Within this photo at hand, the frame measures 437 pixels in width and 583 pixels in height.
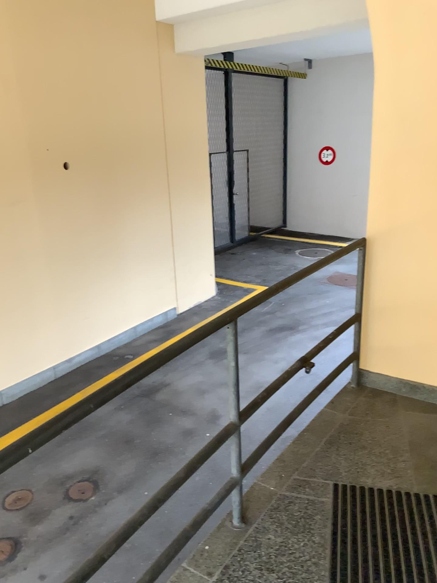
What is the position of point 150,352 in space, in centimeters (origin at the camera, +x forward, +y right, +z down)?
(139, -19, 19)

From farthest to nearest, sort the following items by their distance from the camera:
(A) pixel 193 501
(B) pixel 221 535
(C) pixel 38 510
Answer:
(C) pixel 38 510 > (A) pixel 193 501 > (B) pixel 221 535

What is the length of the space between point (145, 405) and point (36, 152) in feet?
8.58

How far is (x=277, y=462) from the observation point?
236 cm

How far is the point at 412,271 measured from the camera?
8.96ft

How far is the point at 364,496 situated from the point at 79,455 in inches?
99.7

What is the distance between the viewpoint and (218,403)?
4605 mm

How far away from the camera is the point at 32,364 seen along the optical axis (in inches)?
194

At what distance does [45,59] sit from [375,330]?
388cm

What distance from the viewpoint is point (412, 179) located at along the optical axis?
2.59m

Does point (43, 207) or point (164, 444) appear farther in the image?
point (43, 207)

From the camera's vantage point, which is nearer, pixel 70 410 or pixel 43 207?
pixel 70 410

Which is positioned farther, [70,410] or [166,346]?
[166,346]

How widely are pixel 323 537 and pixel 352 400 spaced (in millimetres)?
1107

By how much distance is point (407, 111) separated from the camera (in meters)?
2.50

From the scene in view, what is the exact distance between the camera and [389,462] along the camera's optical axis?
232 cm

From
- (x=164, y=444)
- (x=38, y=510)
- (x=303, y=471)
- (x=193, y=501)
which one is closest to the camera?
(x=303, y=471)

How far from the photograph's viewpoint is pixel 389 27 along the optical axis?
244 centimetres

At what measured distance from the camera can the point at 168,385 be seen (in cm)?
495

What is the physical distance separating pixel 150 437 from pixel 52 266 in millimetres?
2065

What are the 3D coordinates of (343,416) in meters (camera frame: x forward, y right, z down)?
(2.72, 0.71, 0.74)

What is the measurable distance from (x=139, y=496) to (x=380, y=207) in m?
2.51

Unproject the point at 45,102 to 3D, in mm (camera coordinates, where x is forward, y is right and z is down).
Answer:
(4625, -1643, -1744)
